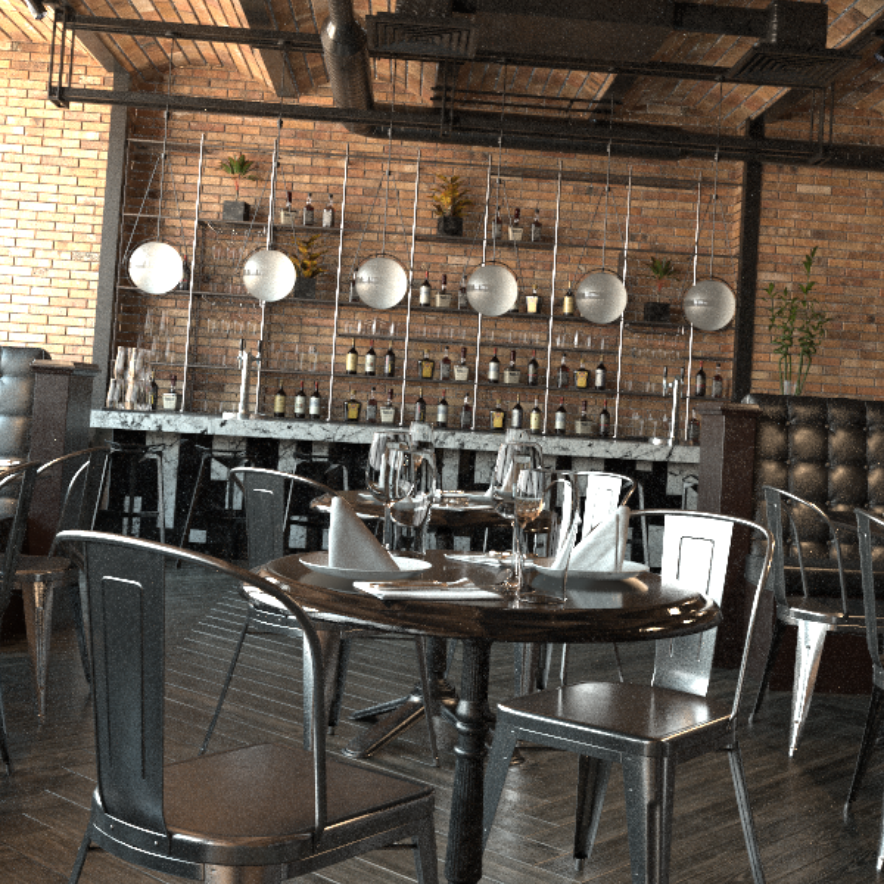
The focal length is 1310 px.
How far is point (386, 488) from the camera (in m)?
2.442
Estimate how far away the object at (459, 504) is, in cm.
394.2
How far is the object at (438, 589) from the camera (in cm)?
211.6
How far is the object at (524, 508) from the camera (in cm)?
222.7
